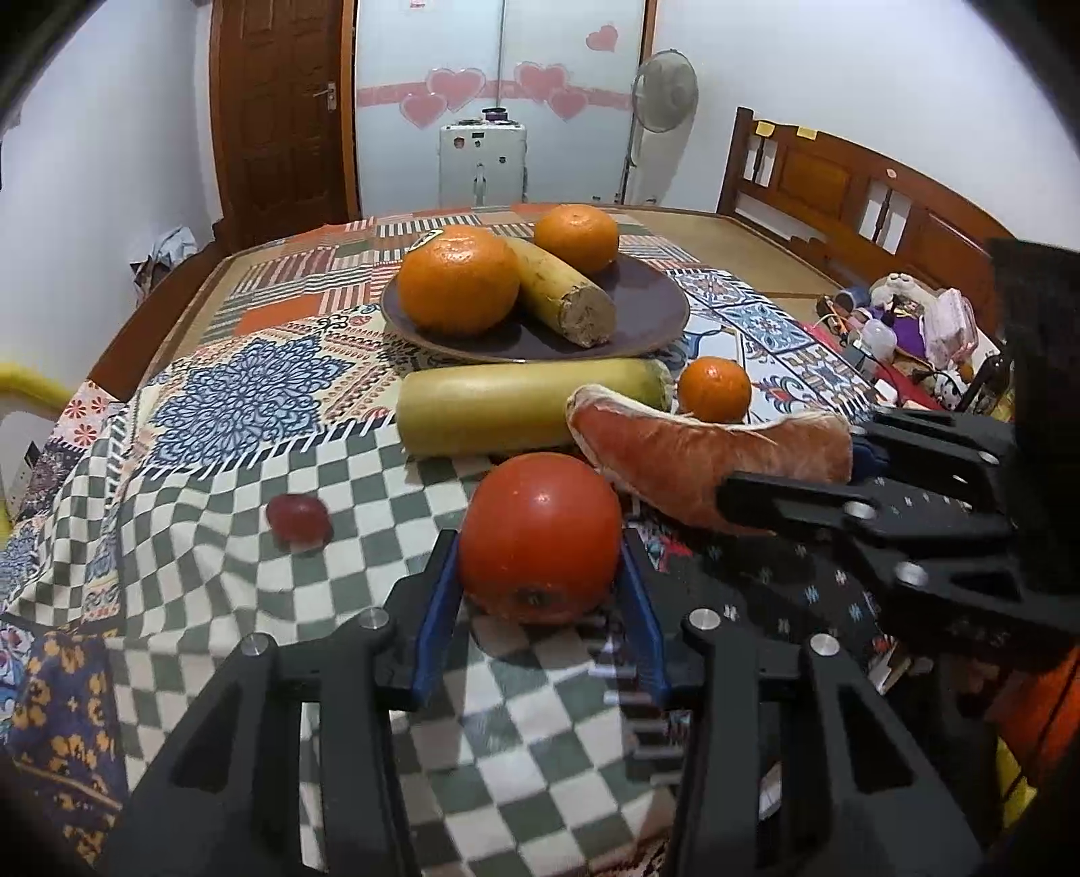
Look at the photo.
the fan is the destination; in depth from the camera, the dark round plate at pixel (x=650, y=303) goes farther
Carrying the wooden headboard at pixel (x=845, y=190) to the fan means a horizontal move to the left in the frame.
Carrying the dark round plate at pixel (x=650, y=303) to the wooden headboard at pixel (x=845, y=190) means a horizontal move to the right in the frame.
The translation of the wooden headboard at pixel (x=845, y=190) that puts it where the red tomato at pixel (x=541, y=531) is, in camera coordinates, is 39.6 in left, 32.8 in down and 32.1 in back.
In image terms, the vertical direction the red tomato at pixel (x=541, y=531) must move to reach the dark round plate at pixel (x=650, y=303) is up.
